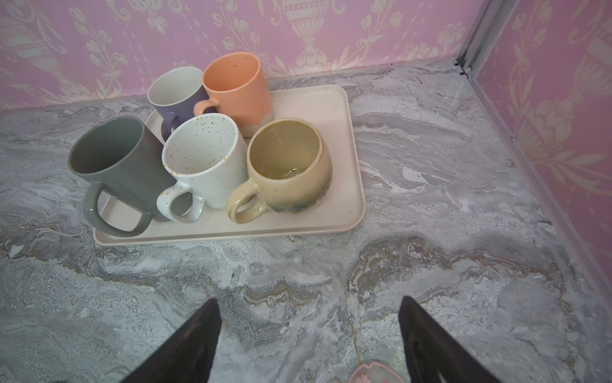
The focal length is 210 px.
Which object, point (504, 270) or point (68, 220), has more distance to the camera?
Answer: Point (68, 220)
Determine whether point (83, 192) is located at a distance greater than 200 mm from the camera.
Answer: Yep
What's the spatial distance between point (441, 268) and point (83, 192)? Roughly is fine.
Answer: 541 mm
Which one is more distant from the lens: point (446, 285) or point (97, 105)?
Answer: Point (97, 105)
I'm wondering how far point (146, 265) is from point (504, 270). Roughly is fine.
Answer: 429 mm
